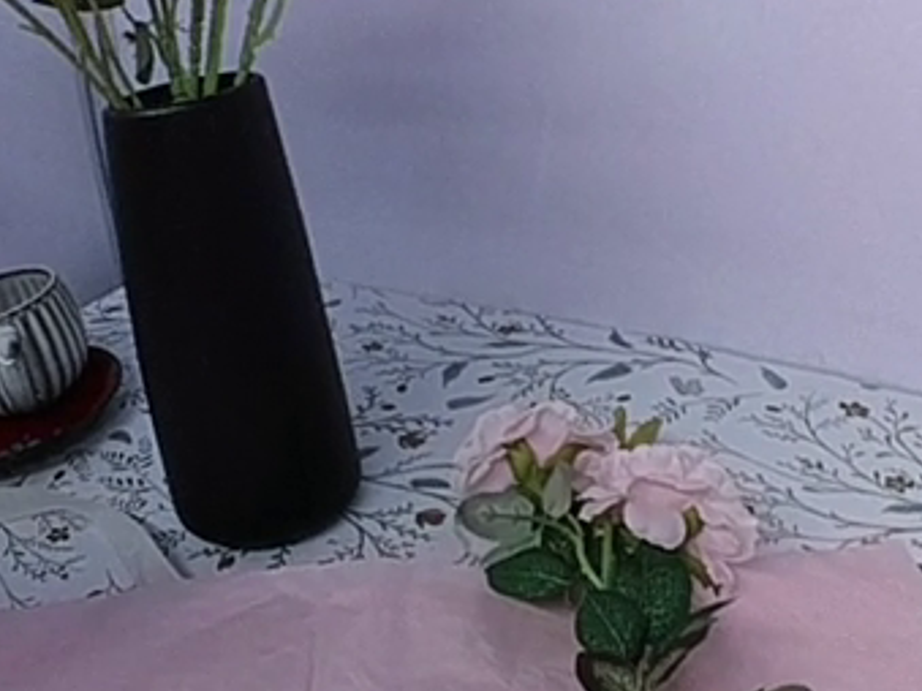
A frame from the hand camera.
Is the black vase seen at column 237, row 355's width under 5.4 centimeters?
No

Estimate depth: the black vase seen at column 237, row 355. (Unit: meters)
0.384

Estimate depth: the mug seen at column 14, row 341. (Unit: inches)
19.6

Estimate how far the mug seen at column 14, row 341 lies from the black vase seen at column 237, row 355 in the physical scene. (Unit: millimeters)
211

